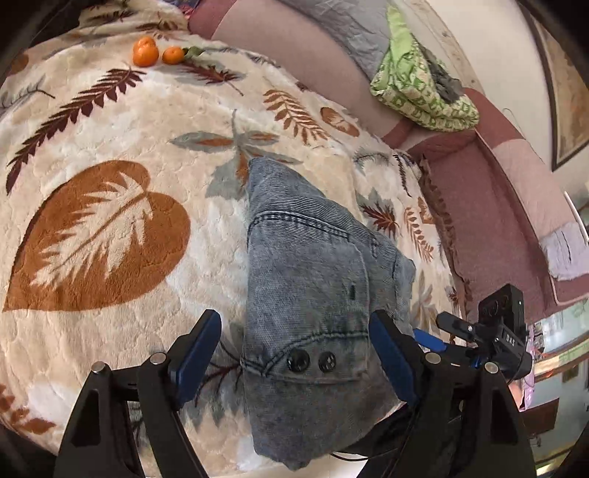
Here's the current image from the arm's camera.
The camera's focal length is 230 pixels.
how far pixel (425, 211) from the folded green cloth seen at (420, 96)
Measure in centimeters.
The actual distance between pixel (425, 211) and the folded green cloth seen at (420, 96) is close to 33.9 centimetres.
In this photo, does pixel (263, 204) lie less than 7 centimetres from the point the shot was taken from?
no
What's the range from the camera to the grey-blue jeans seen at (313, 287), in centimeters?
In camera coordinates, the grey-blue jeans seen at (313, 287) has a depth of 14.4 centimetres.
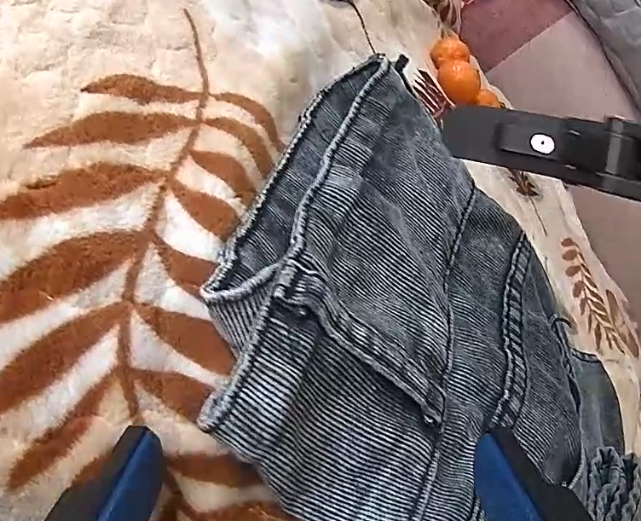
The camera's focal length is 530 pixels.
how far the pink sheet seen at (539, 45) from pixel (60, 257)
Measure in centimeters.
The actual distance between the pink sheet seen at (539, 45) and pixel (60, 257) is close to 73.1 centimetres.
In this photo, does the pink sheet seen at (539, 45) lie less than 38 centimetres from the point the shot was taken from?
no
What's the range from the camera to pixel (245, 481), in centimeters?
In camera coordinates, pixel (245, 481) has a depth of 12.7 centimetres.
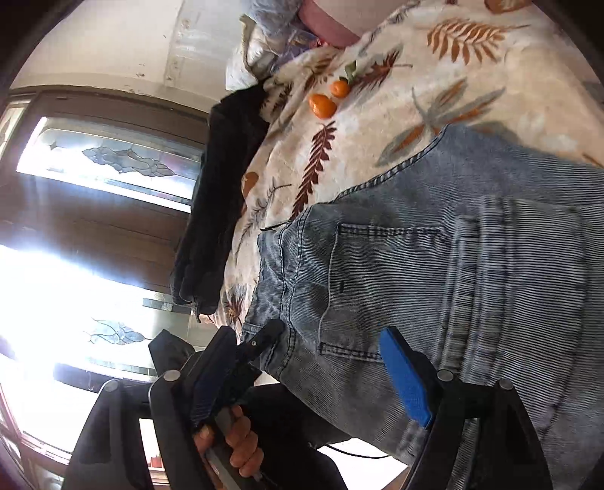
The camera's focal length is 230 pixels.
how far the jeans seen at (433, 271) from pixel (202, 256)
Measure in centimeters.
The actual distance between the jeans seen at (433, 271) and pixel (202, 256) is close to 53.4 centimetres.
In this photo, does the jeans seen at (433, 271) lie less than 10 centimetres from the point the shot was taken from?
no
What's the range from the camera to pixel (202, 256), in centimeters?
In camera coordinates, pixel (202, 256) has a depth of 54.7 centimetres.
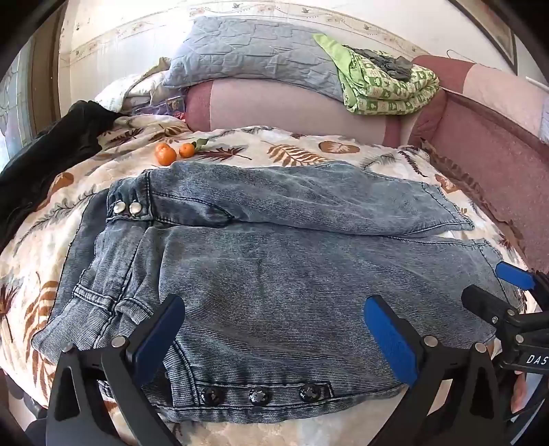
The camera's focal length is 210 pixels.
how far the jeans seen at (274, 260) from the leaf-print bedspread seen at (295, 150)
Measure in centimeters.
The actual distance between the jeans seen at (274, 260) and the leaf-print bedspread seen at (295, 150) is close to 32.0 centimetres.
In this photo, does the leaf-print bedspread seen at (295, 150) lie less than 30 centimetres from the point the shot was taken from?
no
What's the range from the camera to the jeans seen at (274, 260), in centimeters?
In camera coordinates, the jeans seen at (274, 260) has a depth of 19.5 centimetres.
